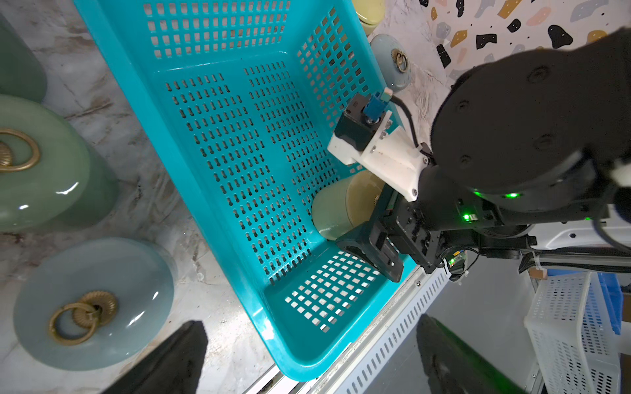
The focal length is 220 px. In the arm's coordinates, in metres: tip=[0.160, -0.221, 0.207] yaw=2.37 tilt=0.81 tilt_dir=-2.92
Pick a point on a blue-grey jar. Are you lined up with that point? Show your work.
Blue-grey jar: pixel (91, 303)
Spot straight below the gripper: (255, 293)
Gap right in the picture ~ -0.098 m
Gap up in the picture ~ 0.002 m
Picture right, in the arm's axes = (cos(yaw), sin(yaw)) = (cos(2.37), sin(2.37)) = (-0.717, 0.697)
Picture up, in the arm's axes = (-sin(yaw), cos(yaw)) = (-0.697, -0.717)
Move = gap right * picture right + gap up * picture up = -0.098 * (-0.717, 0.697) + 0.002 * (-0.697, -0.717) = (0.069, -0.070) m
New position = tip + move = (0.160, -0.221) + (0.069, -0.070) = (0.229, -0.291) m
Length of the move = sqrt(0.069**2 + (-0.070)**2) = 0.098 m
Lined up (within 0.02 m)? 0.098 >= 0.02, so no
